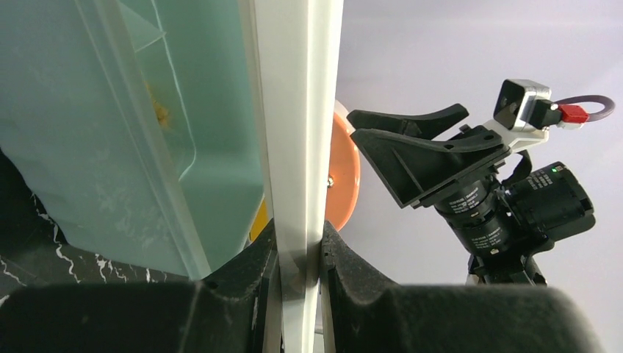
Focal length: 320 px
[INFO] the spot at pixel column 571, row 200 depth (from camera): 293 mm
[INFO] distance from camera to the spot at pixel column 458, row 67: 595 mm
[INFO] lens-to-spot at pixel column 56, row 105 distance: 172 mm
[INFO] viewer distance to the spot at pixel column 209, row 142: 399 mm
